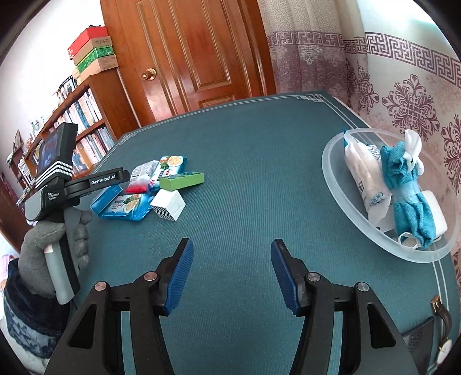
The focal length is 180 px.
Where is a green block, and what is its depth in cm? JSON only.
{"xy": [181, 180], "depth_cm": 22.6}
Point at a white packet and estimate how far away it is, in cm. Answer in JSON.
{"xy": [366, 176], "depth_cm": 14.9}
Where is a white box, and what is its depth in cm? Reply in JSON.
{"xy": [168, 204], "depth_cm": 20.9}
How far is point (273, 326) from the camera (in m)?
0.115
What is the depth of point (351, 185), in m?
0.183
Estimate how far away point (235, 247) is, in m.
0.178
